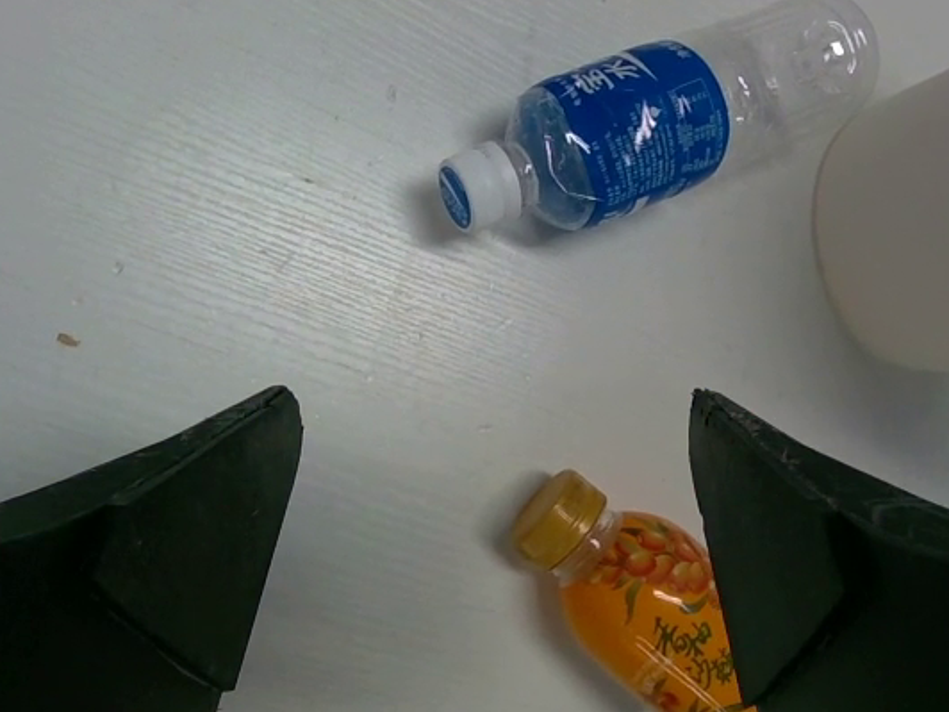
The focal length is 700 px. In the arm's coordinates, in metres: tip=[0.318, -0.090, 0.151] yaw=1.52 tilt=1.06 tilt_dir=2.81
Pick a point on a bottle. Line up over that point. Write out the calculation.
Bottle: at (619, 132)
Where the gripper would land: (348, 404)
Offset right in the image ~ 0.084 m
Offset up in the image ~ 0.101 m
Image right, in the arm's axes = (cos(yaw), sin(yaw)) = (cos(1.52), sin(1.52)) = (0.051, 0.999)
Image up, in the arm's axes = (-sin(yaw), cos(yaw)) = (-0.999, 0.051)
Move = offset right * image right + offset up * image up = 0.084 * (0.051, 0.999) + 0.101 * (-0.999, 0.051) = (-0.097, 0.089) m
New position = tip + move = (0.318, -0.090) + (-0.097, 0.089) = (0.221, -0.001) m
Distance to move = sqrt((-0.097)**2 + 0.089**2) = 0.132 m
Lined up already (within 0.02 m)? 0.132 >= 0.02, so no
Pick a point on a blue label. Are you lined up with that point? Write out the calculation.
Blue label: at (646, 109)
Where the gripper would land: (348, 404)
Offset right in the image ~ 0.094 m
Offset up in the image ~ 0.111 m
Image right, in the arm's axes = (cos(yaw), sin(yaw)) = (cos(1.52), sin(1.52)) = (0.051, 0.999)
Image up, in the arm's axes = (-sin(yaw), cos(yaw)) = (-0.999, 0.051)
Move = offset right * image right + offset up * image up = 0.094 * (0.051, 0.999) + 0.111 * (-0.999, 0.051) = (-0.106, 0.100) m
New position = tip + move = (0.318, -0.090) + (-0.106, 0.100) = (0.212, 0.010) m
Distance to move = sqrt((-0.106)**2 + 0.100**2) = 0.146 m
Lined up (within 0.02 m)? 0.146 >= 0.02, so no
